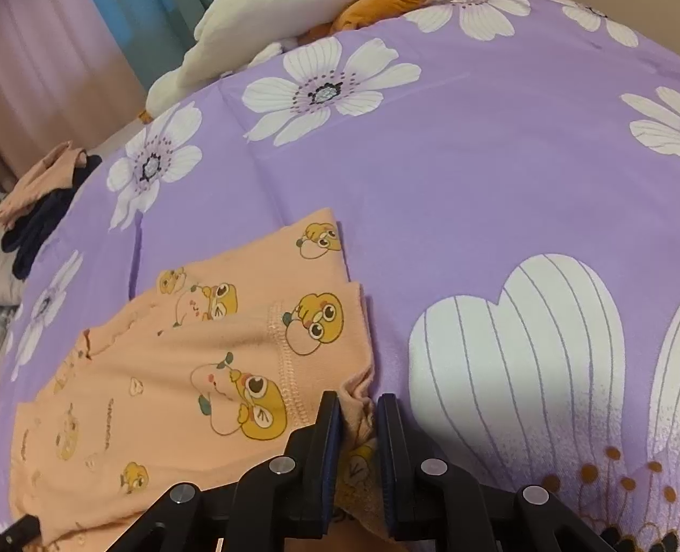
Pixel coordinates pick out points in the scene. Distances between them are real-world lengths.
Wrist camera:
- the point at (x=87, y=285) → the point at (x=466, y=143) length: 44.2 centimeters.
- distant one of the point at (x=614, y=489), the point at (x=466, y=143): The point at (x=466, y=143).
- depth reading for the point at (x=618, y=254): 10.7 centimeters.
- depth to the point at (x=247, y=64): 55.0 centimeters.
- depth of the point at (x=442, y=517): 5.3 centimeters.
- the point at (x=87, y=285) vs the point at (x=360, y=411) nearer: The point at (x=360, y=411).
